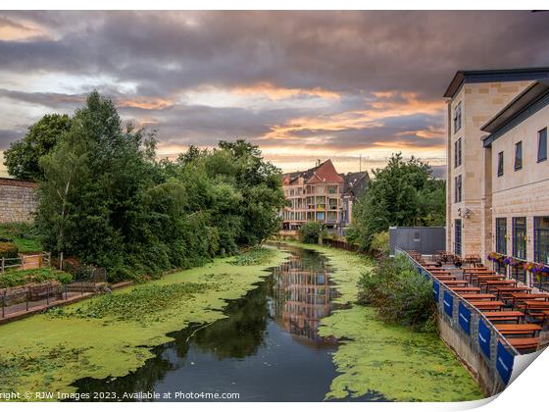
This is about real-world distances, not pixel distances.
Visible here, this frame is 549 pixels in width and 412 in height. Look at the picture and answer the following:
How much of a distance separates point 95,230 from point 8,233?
744cm

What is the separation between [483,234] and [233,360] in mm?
14102

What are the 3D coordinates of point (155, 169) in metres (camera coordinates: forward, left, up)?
(28.93, 6.88, 2.12)

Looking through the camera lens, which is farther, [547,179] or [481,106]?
[481,106]

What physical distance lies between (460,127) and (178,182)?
16.2 metres

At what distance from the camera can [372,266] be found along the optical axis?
36271mm

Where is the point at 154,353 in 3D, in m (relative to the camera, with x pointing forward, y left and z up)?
(13.27, 3.18, -3.91)

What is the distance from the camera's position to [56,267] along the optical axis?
77.0ft

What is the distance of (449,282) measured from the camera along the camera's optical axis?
1678 centimetres

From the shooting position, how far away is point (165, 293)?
22.8 metres

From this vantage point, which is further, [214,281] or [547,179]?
[214,281]

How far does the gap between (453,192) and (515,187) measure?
467 inches

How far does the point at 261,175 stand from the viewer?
2229 inches

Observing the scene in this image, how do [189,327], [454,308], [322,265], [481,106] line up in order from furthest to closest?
[322,265] → [481,106] → [189,327] → [454,308]

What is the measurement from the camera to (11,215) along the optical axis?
3180 centimetres

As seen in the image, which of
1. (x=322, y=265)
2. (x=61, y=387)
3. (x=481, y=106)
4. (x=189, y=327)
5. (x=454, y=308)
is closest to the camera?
(x=61, y=387)

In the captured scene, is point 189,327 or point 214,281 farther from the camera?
point 214,281

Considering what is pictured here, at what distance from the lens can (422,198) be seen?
42.2 meters

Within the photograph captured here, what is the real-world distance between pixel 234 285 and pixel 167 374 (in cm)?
1464

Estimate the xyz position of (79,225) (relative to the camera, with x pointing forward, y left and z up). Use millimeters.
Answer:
(24214, 9436, -928)

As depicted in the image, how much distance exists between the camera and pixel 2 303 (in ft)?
53.9

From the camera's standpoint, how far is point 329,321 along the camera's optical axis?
58.5 ft

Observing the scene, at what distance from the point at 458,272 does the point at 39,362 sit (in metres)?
16.9
